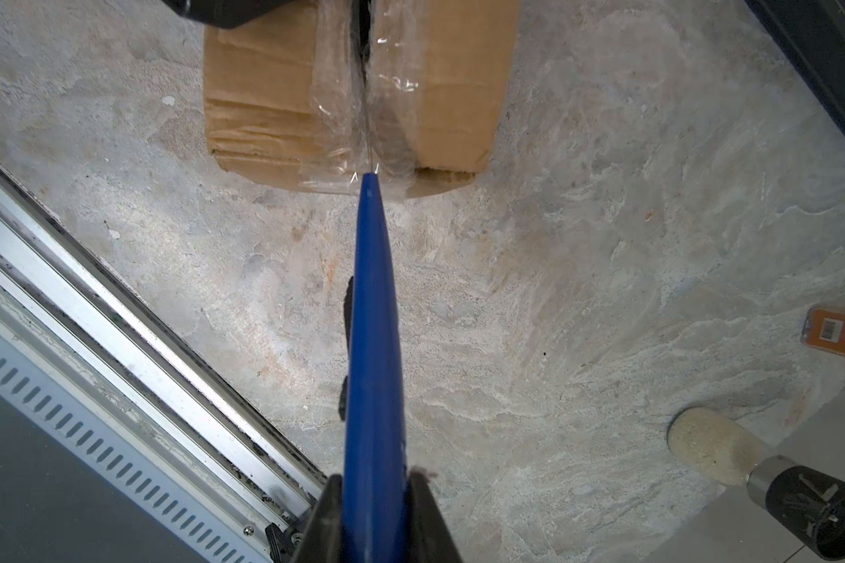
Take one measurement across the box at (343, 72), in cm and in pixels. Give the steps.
Real size: about 13.2 cm
Endpoints: (204, 72), (508, 72)
Size in pixels = 508 - 204 = 304 px
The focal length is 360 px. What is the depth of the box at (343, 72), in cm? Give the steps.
Depth = focal length * real size / size in pixels = 360 * 13.2 / 304 = 15.6 cm
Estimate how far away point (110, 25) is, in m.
0.267
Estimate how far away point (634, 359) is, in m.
0.383
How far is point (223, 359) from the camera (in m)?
0.327
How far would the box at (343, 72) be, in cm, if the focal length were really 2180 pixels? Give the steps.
Depth = focal length * real size / size in pixels = 2180 * 13.2 / 304 = 94.7 cm
